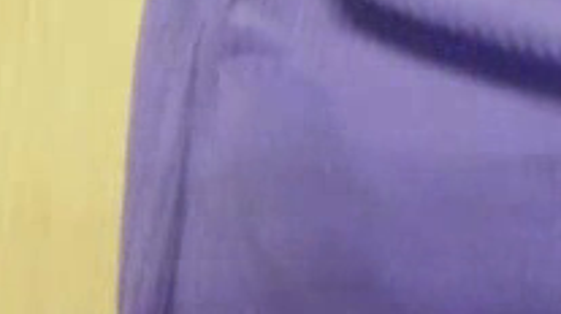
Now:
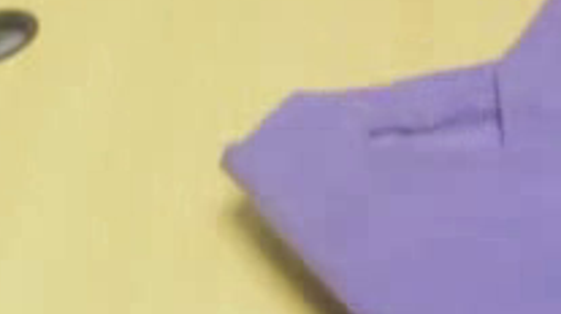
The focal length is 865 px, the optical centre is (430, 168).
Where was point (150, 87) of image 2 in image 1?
out of view
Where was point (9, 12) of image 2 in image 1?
out of view
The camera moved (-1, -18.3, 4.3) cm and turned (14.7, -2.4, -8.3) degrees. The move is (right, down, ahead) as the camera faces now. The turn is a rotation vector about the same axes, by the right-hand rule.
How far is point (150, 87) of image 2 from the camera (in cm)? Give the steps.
Same point in image 1: out of view, so can't triangulate
Estimated depth ≈ 42.4 cm
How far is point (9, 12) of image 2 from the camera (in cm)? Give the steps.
Same point in image 1: out of view, so can't triangulate
Estimated depth ≈ 48.0 cm
